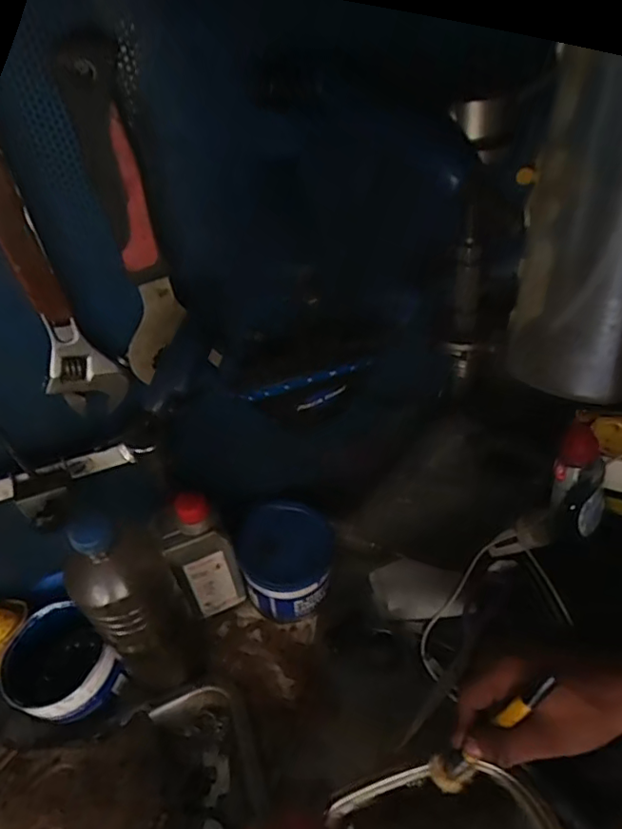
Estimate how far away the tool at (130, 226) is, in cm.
38.2
